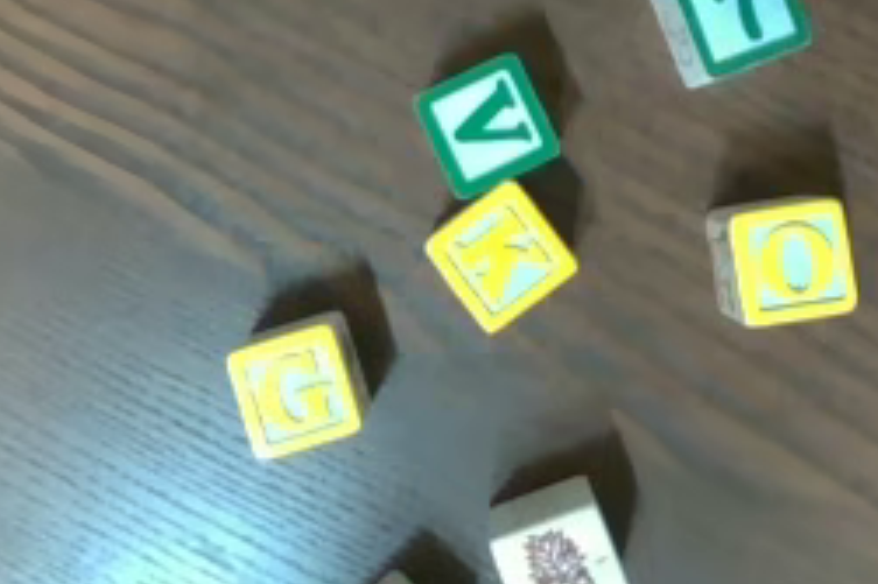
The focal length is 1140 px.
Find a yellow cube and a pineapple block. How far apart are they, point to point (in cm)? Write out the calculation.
Yellow cube: pixel (505, 264), depth: about 29.9 cm
Pineapple block: pixel (554, 547), depth: about 29.7 cm
Gap across the image: about 7.5 cm
Depth gap = 29.9 - 29.7 = 0.2 cm
Total distance = sqrt(gap across the image^2 + depth gap^2) = sqrt(7.5^2 + 0.2^2) = 7.5 cm
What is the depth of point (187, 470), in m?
0.334
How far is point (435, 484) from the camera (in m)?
0.329
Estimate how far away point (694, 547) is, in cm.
32.4
